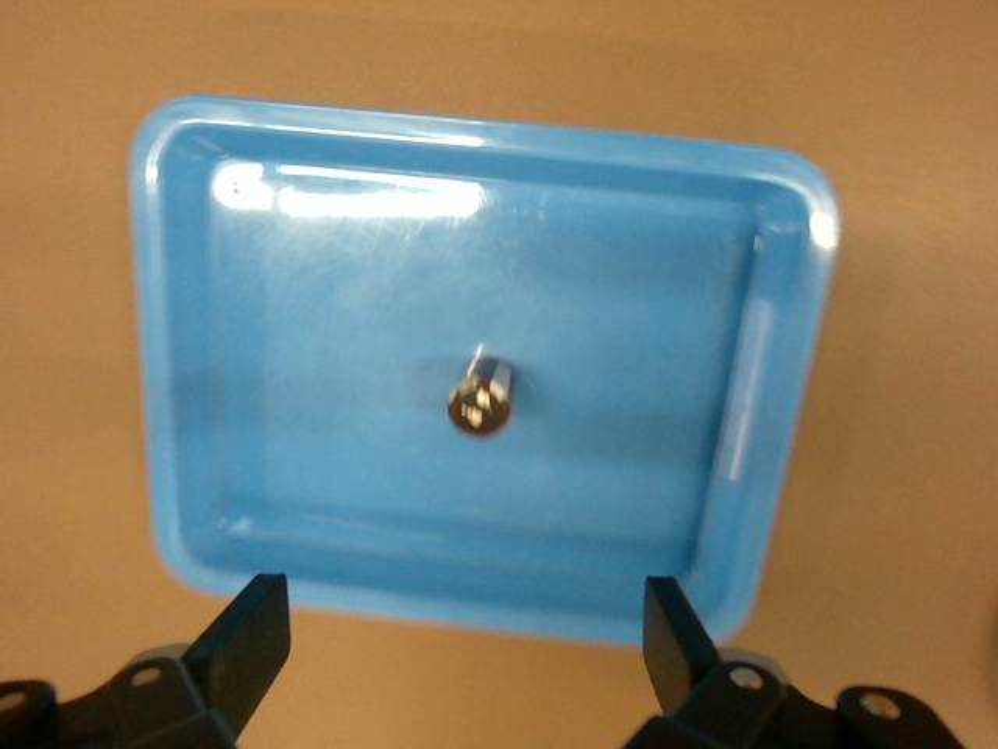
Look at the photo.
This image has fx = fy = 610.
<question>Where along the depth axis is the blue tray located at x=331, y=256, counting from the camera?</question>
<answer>about 31.0 cm</answer>
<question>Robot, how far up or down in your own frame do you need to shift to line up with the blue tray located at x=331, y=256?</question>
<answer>up by 11.3 cm</answer>
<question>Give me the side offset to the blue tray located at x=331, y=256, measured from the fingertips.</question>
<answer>left by 7.8 cm</answer>
